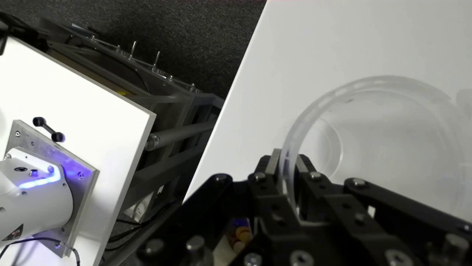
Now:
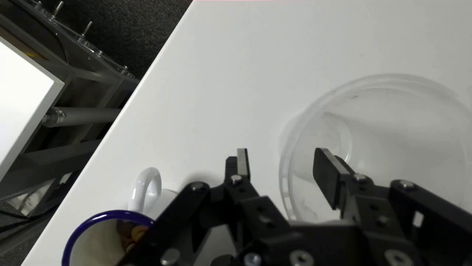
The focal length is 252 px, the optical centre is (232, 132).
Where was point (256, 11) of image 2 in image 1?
[312, 28]
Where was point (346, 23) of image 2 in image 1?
[406, 17]
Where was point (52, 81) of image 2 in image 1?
[148, 114]
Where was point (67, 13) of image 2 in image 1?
[138, 48]
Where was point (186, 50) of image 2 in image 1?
[254, 76]
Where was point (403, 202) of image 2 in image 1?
on the gripper
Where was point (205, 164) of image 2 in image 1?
hidden
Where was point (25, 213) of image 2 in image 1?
[137, 220]
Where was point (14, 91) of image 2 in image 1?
[123, 128]
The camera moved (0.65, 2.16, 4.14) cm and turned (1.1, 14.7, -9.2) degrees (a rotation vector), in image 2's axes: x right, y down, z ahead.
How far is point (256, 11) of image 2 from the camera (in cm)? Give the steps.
Same point in image 1: (312, 28)
Lens distortion: small
Corrected for the turn = (312, 28) rotated by (-1.1, -14.7, 9.2) degrees = (259, 47)
Shift in y = 47 - 11 = 36 px
Pixels from centre = 47 - 132 = -85 px
Depth = (focal length · move down - pixels from centre · move ahead) / shift = (252 · 2.16 - (-85) · 4.14) / 36 = (544.32 - (-351.9)) / 36 = 896.22 / 36 = 24.9 cm
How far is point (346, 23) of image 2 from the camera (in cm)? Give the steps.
Same point in image 1: (406, 17)
Lens distortion: small
Corrected for the turn = (406, 17) rotated by (-1.1, -14.7, 9.2) degrees = (336, 58)
Shift in y = 58 - 23 = 35 px
Pixels from centre = 58 - 132 = -74 px
Depth = (focal length · move down - pixels from centre · move ahead) / shift = (252 · 2.16 - (-74) · 4.14) / 35 = (544.32 - (-306.36)) / 35 = 850.68 / 35 = 24.3 cm
